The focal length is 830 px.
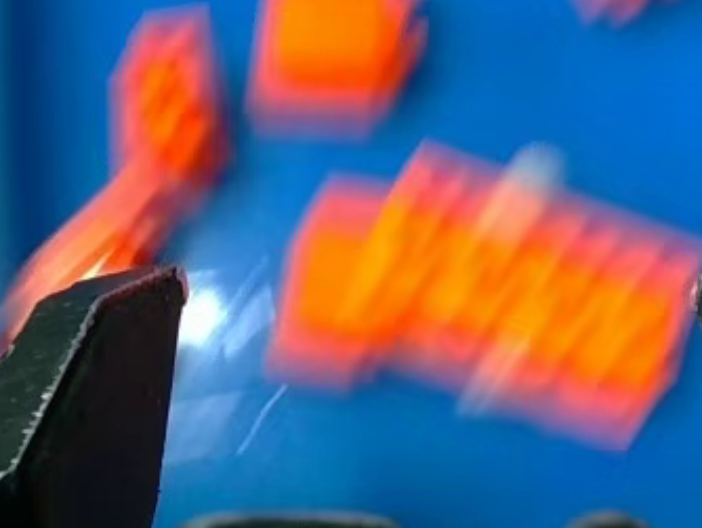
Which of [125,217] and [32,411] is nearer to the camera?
[32,411]

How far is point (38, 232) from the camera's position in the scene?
0.174 metres

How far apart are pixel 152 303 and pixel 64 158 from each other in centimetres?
10.2

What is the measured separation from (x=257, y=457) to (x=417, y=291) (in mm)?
45

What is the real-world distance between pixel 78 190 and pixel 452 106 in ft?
0.269

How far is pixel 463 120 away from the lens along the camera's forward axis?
17.9 centimetres

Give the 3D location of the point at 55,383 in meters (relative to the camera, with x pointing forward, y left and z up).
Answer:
(0.067, 0.024, -0.010)

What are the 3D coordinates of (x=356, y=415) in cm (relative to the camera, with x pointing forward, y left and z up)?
(16.3, -0.1, -3.0)

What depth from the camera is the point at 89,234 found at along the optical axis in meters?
0.166

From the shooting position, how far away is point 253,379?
0.542 ft

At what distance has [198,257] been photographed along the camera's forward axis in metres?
0.173

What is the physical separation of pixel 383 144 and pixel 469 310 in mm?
44

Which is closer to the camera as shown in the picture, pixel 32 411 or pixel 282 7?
pixel 32 411

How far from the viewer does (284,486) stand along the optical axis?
0.524 ft

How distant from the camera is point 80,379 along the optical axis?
6.9 centimetres

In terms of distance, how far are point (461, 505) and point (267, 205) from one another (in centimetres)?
7.2

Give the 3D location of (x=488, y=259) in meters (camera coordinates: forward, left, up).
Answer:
(0.158, -0.026, 0.001)

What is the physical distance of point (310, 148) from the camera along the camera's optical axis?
17.9 cm

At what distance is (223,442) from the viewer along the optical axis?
16.3 centimetres

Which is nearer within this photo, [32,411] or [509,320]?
[32,411]

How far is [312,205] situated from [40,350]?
0.107m
